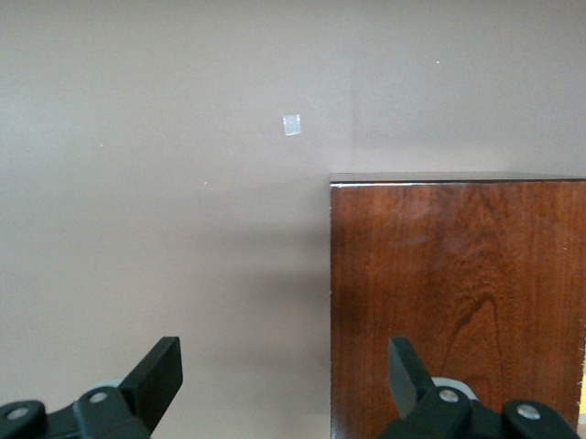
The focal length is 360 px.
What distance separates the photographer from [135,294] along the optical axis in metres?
0.62

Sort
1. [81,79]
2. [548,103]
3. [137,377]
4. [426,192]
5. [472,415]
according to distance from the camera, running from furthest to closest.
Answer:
1. [81,79]
2. [548,103]
3. [426,192]
4. [137,377]
5. [472,415]

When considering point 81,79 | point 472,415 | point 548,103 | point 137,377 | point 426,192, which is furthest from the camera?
point 81,79

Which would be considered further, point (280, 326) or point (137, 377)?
point (280, 326)

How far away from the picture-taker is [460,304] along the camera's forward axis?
35.6 centimetres

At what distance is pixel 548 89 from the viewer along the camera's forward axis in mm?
502

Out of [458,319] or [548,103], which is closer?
[458,319]

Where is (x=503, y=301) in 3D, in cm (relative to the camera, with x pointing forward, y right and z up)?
(35.1, 20.7, -7.8)

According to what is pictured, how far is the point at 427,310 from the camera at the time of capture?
0.36 meters

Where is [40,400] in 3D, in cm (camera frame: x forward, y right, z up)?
(67.6, -49.0, -33.9)

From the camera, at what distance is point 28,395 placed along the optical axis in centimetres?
67.7

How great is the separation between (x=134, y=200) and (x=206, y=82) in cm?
22.7

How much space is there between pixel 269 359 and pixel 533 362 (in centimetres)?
39.8

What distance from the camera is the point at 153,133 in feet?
1.86

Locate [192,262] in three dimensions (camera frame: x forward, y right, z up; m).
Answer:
(0.600, -0.174, -0.067)

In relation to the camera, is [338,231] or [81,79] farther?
[81,79]

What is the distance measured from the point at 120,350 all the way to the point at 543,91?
0.81m

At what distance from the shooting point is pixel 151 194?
0.59 metres

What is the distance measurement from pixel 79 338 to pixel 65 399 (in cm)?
13.2

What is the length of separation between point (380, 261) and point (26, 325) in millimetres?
673

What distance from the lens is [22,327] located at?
25.75 inches

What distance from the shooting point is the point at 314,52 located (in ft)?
1.72

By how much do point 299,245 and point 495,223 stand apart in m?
0.30
